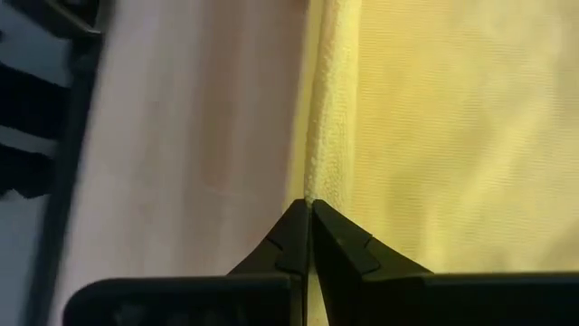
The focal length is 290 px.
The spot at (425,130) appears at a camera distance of 7.0 in.
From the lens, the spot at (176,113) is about 7.5 in away.
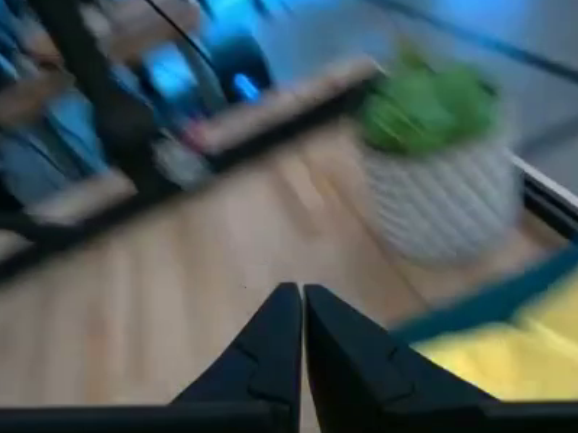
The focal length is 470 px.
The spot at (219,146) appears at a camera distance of 28.0 in.
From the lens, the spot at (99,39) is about 21.5 in away.
